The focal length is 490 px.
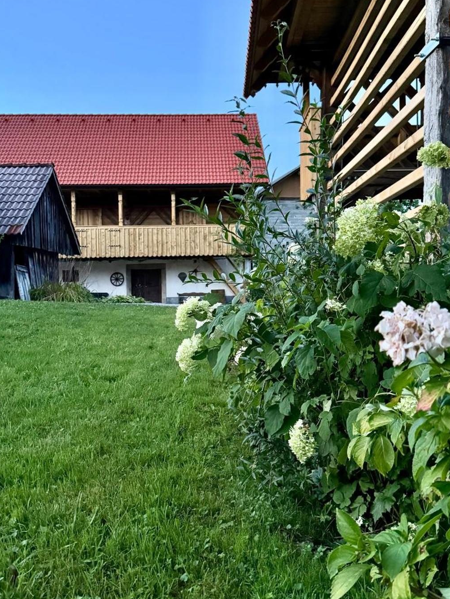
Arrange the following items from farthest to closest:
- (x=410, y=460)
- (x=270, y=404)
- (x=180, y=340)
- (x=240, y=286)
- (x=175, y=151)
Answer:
(x=175, y=151) > (x=180, y=340) > (x=240, y=286) > (x=270, y=404) > (x=410, y=460)

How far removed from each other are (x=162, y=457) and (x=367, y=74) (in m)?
3.73

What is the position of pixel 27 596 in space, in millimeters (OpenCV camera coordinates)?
(-587, 883, 1483)

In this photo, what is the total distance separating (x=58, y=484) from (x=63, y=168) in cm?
1724

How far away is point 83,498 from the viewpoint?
80.3 inches

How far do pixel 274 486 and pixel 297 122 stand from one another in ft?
4.93

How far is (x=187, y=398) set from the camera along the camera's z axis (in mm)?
3551

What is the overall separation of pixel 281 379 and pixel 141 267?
16.8m

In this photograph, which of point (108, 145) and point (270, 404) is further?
point (108, 145)

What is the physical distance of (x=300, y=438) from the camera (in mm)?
1565

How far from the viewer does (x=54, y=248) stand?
14337mm

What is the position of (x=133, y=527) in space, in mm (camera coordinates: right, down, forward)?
(-336, 837, 1828)

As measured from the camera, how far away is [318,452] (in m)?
1.72

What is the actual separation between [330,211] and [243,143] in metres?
0.41

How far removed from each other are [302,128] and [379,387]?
3.82ft

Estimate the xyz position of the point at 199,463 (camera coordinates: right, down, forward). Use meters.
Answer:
(-0.13, 0.81, 2.44)

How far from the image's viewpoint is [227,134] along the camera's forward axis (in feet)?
64.9

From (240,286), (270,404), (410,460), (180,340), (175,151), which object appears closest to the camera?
(410,460)

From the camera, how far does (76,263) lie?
17.2 m

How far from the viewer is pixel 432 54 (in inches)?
113

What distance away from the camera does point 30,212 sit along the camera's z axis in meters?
12.5

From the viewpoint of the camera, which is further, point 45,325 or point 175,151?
point 175,151

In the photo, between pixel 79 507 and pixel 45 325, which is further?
pixel 45 325
